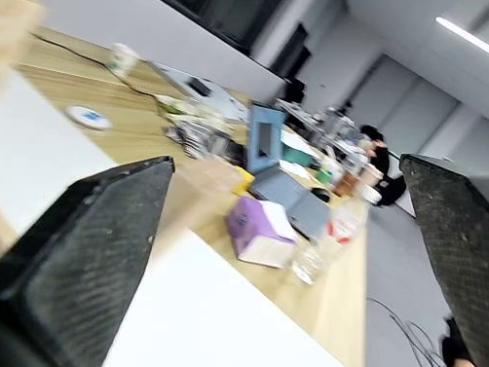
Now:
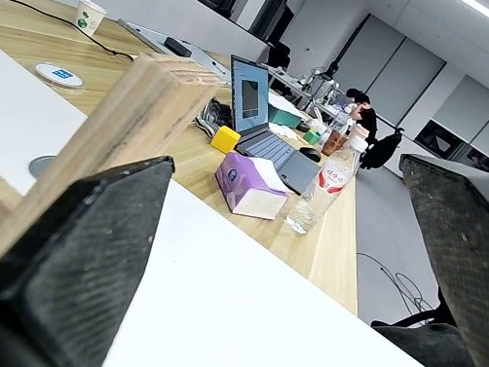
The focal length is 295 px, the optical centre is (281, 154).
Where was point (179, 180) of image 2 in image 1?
[190, 224]
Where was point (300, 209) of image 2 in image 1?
[308, 257]
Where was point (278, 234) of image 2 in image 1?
[284, 283]
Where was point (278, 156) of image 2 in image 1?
[288, 197]
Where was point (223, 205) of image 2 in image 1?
[230, 252]
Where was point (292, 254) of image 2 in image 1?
[297, 306]
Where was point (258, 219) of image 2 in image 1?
[264, 267]
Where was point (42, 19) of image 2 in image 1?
[79, 62]
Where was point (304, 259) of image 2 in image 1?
[309, 312]
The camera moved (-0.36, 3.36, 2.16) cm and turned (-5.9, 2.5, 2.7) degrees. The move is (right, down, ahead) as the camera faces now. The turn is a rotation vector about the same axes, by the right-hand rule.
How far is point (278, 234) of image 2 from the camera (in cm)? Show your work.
In image 1: (284, 283)
Lens distortion: small
Corrected for the turn = (284, 283) rotated by (5.9, -2.5, -2.7) degrees = (276, 248)
Parallax in y = 248 - 234 = 14 px
Pixels from centre = 248 - 154 = 94 px
Depth = (focal length * move down - pixels from centre * move ahead) / parallax = (295 * 3.36 - 94 * 2.16) / 14 = (991.2 - 203.04) / 14 = 788.16 / 14 = 56.3 cm
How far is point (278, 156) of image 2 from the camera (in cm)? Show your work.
In image 1: (288, 197)
Lens distortion: small
Corrected for the turn = (288, 197) rotated by (5.9, -2.5, -2.7) degrees = (276, 166)
Parallax in y = 166 - 156 = 10 px
Pixels from centre = 166 - 154 = 12 px
Depth = (focal length * move down - pixels from centre * move ahead) / parallax = (295 * 3.36 - 12 * 2.16) / 10 = (991.2 - 25.92) / 10 = 965.28 / 10 = 96.5 cm
